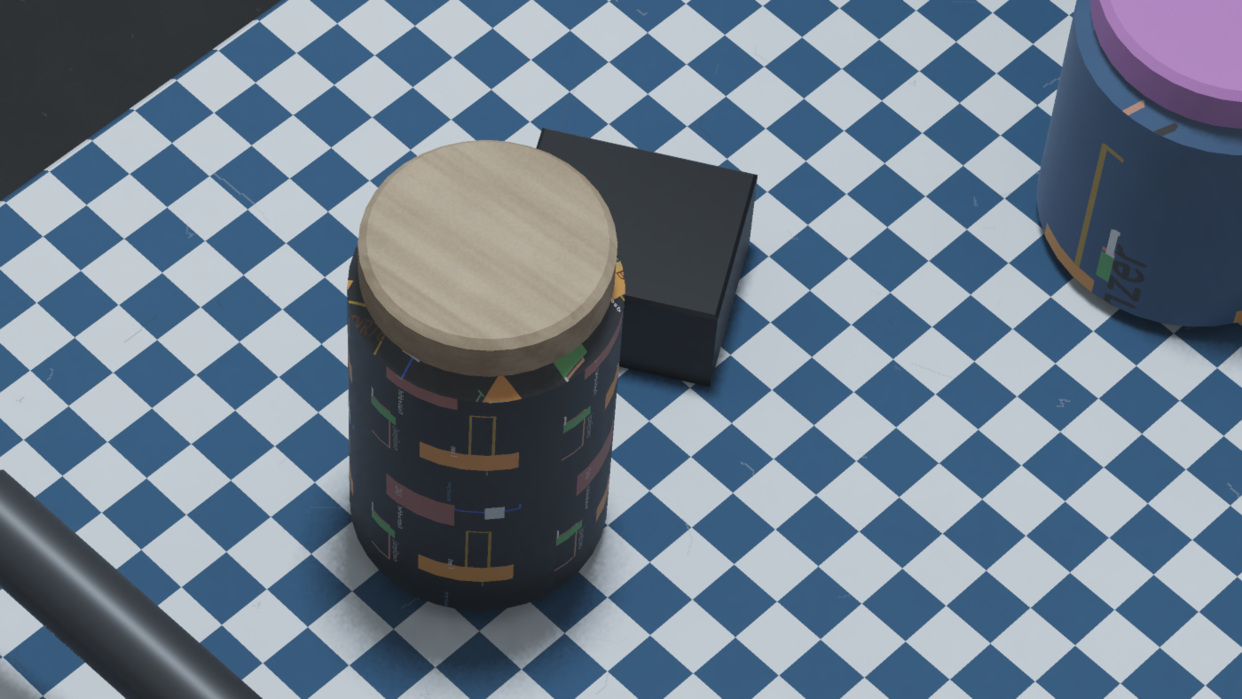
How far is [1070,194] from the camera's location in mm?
1139

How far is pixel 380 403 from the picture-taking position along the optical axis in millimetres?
1030

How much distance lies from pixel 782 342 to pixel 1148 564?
11.8cm

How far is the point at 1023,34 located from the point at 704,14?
3.62 inches

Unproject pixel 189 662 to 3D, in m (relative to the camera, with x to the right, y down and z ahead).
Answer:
(-0.104, 0.075, 1.012)

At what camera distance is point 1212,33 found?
1084 mm

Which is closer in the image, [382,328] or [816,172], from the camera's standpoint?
[382,328]

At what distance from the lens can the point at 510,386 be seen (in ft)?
3.311

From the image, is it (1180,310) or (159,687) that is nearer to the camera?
(159,687)

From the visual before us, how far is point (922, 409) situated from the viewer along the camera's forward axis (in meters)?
1.139

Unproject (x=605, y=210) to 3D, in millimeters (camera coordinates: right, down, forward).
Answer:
(-4, -34, 1019)

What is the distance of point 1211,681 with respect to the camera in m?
1.095

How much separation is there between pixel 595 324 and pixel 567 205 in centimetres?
3.0

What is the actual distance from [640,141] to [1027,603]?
18.0 centimetres

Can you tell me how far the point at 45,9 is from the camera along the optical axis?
89.81 inches

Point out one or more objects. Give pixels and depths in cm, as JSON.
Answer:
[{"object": "jar", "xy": [483, 373], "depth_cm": 100.4}]

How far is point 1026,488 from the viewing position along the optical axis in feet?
3.695
